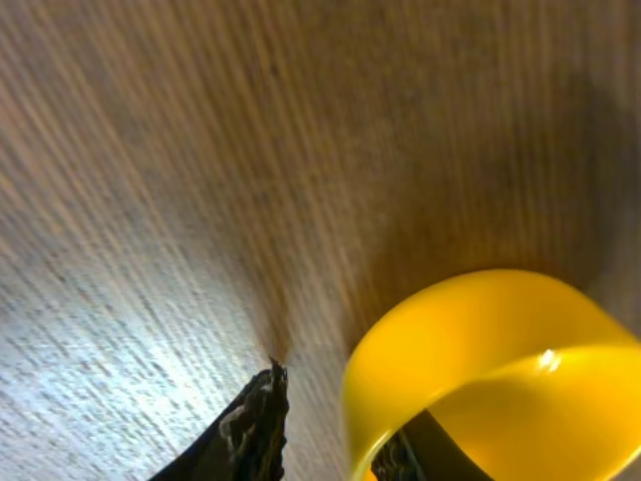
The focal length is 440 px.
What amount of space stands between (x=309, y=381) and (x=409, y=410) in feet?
0.141

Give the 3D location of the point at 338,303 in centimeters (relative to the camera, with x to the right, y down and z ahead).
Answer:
(0.4, 1.5, 10.0)

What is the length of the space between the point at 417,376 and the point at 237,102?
0.188 feet

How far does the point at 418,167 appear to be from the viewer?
0.088 m

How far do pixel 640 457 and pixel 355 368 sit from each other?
0.137 meters

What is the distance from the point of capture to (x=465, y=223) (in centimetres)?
9.6

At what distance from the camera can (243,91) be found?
0.076 metres

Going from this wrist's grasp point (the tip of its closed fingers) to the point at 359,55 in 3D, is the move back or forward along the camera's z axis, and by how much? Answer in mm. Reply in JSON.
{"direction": "back", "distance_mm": 18}

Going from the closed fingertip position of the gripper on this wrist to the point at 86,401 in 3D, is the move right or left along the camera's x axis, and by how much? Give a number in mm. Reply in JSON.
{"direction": "left", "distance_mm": 57}

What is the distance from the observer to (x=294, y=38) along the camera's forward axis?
7.4 centimetres

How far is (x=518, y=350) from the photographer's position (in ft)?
0.231

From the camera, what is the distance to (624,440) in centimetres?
8.9

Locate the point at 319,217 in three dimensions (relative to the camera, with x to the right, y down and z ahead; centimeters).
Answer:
(0.0, -0.5, 9.0)

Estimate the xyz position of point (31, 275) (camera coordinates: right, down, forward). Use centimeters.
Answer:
(-5.6, 0.7, 8.5)

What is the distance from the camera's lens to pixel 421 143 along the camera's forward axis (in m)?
0.086

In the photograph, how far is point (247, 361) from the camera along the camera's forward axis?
4.07 inches

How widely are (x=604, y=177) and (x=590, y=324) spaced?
40 mm

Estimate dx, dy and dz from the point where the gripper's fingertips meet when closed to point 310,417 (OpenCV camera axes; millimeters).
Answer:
(-5, 13, 20)

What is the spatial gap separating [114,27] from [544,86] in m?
0.079

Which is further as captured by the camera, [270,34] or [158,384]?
[158,384]

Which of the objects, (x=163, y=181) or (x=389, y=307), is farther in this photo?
(x=389, y=307)

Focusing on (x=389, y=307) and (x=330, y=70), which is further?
(x=389, y=307)

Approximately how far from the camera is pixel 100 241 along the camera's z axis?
84mm

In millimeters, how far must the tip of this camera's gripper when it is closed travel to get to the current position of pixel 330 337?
14

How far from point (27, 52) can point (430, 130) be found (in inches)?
2.76
